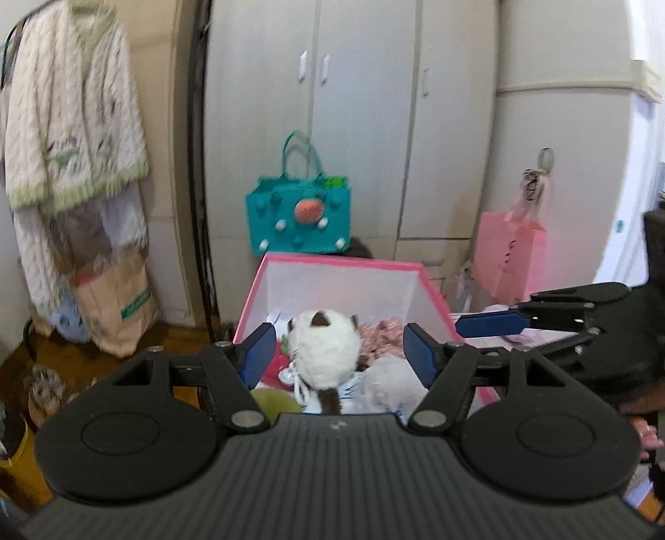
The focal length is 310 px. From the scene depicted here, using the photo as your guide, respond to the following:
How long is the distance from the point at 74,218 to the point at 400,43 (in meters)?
1.471

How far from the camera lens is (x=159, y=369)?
77 millimetres

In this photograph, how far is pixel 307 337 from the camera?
29.7 centimetres

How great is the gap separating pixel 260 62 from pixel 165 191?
1.976 feet

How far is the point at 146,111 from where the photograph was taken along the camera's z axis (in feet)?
2.940

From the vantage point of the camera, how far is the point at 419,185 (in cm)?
109.7

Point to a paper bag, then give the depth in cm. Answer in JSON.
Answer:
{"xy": [116, 303], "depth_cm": 87.3}

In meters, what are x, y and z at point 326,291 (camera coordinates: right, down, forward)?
(-0.013, 0.046, 0.406)

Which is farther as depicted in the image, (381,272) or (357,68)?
(357,68)

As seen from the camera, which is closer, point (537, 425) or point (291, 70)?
point (537, 425)

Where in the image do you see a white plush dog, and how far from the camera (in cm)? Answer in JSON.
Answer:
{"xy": [324, 353], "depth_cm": 28.7}

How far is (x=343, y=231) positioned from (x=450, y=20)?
0.887 metres

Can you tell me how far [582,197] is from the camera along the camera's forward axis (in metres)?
0.630

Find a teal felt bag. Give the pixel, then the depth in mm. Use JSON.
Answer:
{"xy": [299, 220], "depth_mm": 858}

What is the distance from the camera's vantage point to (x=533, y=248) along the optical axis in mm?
750

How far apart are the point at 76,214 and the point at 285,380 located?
4.213 ft

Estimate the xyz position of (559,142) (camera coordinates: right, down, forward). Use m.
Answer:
(0.668, -0.342, 0.703)

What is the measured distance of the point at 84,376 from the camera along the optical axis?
922 mm

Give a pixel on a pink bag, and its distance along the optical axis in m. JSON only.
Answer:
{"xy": [509, 258], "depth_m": 0.875}

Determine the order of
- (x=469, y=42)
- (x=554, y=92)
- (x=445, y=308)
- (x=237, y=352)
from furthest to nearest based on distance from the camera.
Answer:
1. (x=469, y=42)
2. (x=554, y=92)
3. (x=445, y=308)
4. (x=237, y=352)

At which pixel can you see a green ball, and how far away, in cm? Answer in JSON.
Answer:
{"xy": [274, 405], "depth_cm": 26.4}

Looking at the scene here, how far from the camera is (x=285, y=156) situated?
0.957 m

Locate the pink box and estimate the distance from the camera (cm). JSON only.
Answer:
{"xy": [341, 262], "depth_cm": 39.1}
